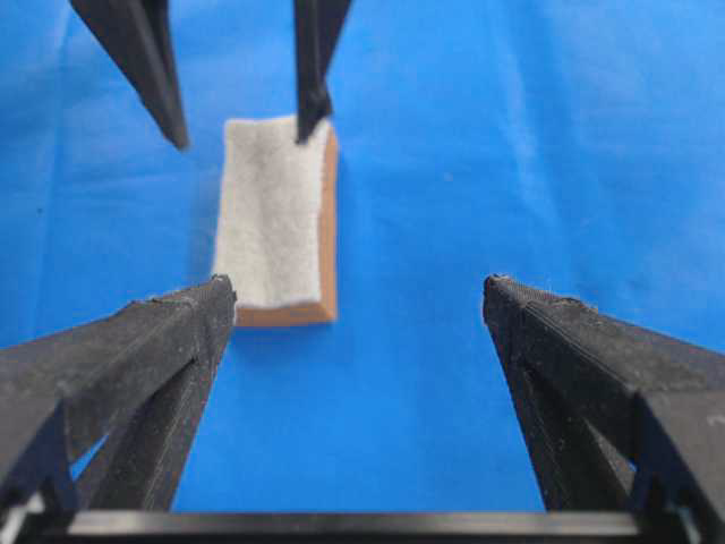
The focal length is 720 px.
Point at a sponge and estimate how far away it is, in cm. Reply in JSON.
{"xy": [275, 229], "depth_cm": 35.5}
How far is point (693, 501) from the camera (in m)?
0.086
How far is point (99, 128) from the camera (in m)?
0.433
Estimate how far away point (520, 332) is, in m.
0.138
